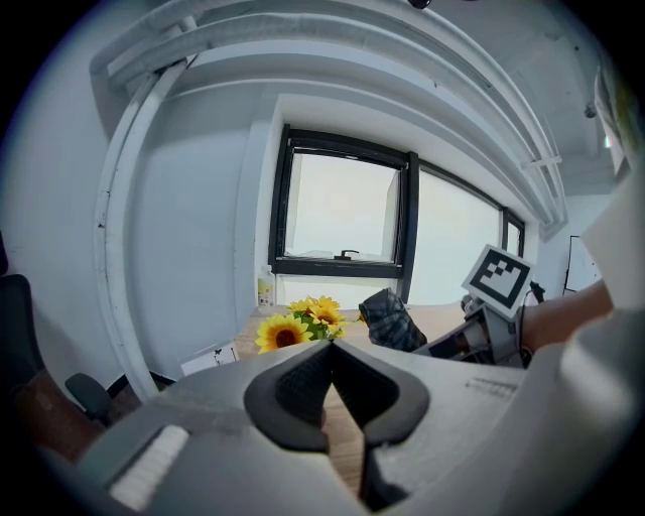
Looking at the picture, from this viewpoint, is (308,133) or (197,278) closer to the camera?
(197,278)

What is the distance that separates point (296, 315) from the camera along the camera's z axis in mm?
294

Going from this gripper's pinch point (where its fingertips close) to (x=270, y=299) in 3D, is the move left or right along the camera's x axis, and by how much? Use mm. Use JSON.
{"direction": "left", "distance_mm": 221}

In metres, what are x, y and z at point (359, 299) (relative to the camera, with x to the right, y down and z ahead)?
(0.245, 0.282, 1.043)

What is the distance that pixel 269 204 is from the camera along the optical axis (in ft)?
2.51

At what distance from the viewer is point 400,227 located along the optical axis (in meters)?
0.98

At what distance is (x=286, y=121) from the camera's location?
73.6 centimetres

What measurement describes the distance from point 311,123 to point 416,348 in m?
1.15

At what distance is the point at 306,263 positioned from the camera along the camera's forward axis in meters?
0.92

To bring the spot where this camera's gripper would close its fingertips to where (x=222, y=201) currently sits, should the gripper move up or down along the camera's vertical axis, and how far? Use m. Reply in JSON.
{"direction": "up", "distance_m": 0.306}

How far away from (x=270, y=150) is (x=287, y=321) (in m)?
0.76

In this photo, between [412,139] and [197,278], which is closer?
[197,278]

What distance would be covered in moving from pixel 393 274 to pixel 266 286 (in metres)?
0.84

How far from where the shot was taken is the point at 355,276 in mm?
971

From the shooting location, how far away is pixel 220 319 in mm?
601

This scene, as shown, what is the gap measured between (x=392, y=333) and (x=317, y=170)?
1.02 metres

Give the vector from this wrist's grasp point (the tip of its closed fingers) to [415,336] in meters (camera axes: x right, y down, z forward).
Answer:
(0.111, 0.046, 0.059)

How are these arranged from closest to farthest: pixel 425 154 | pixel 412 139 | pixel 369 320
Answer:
pixel 369 320 → pixel 412 139 → pixel 425 154

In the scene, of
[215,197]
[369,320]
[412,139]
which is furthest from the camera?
[412,139]

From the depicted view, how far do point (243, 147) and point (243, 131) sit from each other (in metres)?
0.10

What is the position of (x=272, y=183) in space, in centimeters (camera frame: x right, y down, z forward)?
(-29.0, -42.7, 77.2)

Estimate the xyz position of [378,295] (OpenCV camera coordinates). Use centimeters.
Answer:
(8.1, 5.4, 21.8)

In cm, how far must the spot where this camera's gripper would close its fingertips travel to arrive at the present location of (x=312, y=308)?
20.8

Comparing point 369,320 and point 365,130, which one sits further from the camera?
point 365,130

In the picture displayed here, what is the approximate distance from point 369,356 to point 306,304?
0.859 ft

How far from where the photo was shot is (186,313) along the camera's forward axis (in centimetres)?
57.5

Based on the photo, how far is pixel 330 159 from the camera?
2.998ft
